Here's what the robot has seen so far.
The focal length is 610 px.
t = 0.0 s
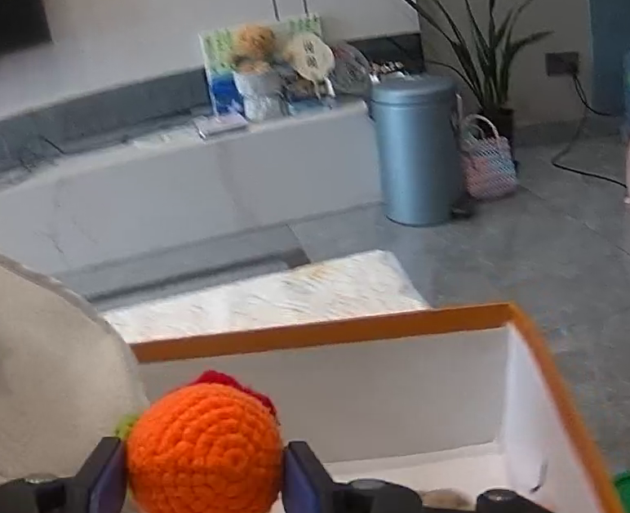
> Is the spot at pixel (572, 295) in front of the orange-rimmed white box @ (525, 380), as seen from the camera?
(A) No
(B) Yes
(A)
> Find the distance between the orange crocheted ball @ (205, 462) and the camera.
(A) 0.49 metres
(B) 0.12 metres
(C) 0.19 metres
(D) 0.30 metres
(B)
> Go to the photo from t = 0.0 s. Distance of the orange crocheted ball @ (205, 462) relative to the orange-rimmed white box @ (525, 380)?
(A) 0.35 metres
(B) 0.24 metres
(B)
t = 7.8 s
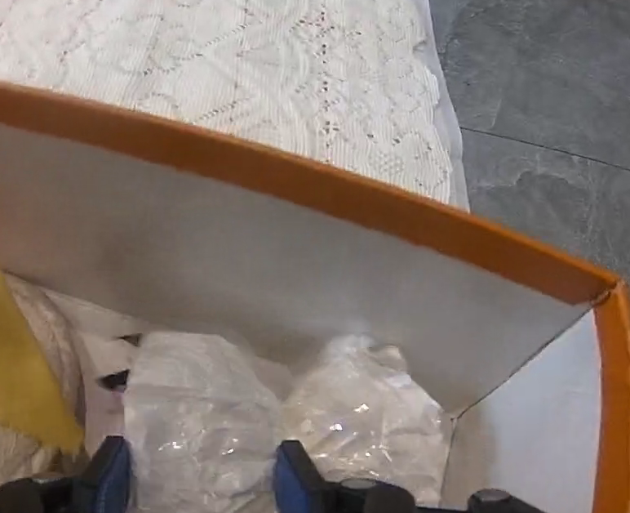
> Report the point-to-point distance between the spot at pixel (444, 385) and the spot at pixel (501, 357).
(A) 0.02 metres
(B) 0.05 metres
(A)
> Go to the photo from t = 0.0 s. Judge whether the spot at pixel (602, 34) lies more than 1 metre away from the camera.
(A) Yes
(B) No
(A)
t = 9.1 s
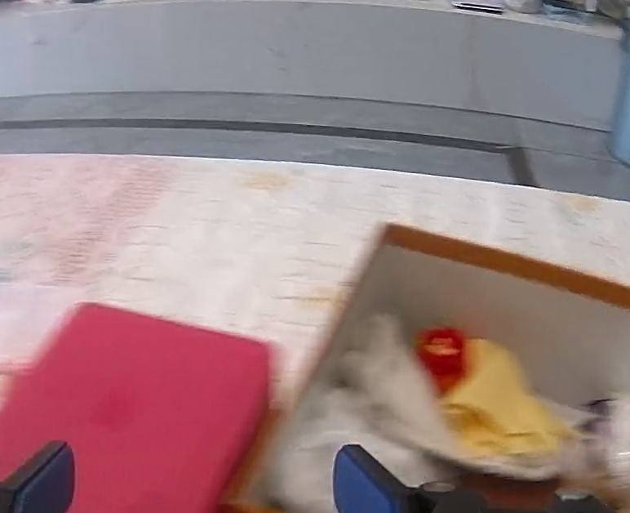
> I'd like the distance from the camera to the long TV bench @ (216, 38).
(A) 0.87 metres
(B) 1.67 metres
(B)
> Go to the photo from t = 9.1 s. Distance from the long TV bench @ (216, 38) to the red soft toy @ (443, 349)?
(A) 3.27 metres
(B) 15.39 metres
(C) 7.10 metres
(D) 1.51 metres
(D)
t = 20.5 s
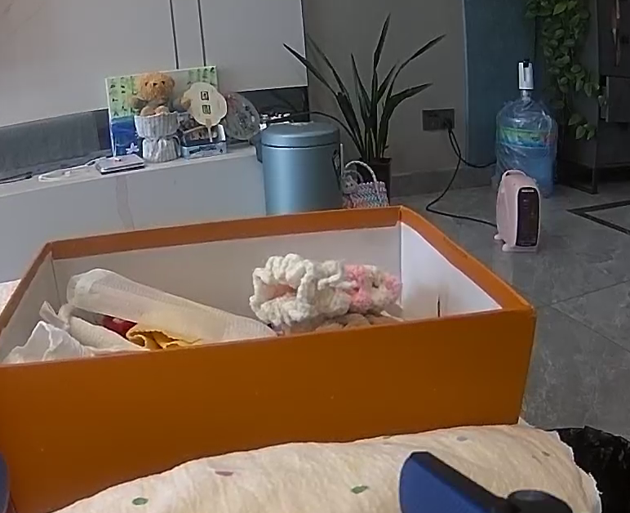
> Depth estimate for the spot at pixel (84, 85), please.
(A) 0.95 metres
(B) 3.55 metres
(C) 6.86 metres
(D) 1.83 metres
(D)
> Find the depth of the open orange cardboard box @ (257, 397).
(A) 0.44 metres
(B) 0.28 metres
(B)
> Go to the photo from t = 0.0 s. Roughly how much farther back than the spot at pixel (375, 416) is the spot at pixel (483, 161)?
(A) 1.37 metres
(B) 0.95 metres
(A)
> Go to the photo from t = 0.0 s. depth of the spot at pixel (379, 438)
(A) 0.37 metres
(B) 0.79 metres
(A)
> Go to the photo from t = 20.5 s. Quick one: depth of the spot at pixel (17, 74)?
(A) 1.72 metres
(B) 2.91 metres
(A)
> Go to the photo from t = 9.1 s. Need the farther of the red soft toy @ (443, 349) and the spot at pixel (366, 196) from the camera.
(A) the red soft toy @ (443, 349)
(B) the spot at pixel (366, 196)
(B)
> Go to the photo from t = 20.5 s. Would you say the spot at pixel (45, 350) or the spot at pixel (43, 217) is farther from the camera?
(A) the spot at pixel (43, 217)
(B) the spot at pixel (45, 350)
(A)
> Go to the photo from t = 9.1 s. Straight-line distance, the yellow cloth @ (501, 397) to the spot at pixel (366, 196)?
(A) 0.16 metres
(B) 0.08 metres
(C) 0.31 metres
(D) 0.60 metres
(C)
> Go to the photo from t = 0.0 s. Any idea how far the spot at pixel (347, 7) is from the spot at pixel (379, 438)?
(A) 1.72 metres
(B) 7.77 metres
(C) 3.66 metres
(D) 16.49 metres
(A)
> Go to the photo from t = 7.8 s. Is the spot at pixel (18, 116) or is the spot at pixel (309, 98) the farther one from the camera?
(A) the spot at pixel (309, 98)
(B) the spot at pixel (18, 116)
(A)
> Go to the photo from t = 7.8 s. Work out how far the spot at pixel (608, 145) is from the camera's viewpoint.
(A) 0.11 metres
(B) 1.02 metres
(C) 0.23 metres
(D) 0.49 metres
(B)
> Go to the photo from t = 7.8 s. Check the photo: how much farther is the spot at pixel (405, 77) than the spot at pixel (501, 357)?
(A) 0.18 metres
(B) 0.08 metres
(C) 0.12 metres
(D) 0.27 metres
(A)
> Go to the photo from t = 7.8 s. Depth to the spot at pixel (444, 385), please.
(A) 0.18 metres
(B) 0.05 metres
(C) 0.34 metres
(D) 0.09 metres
(A)
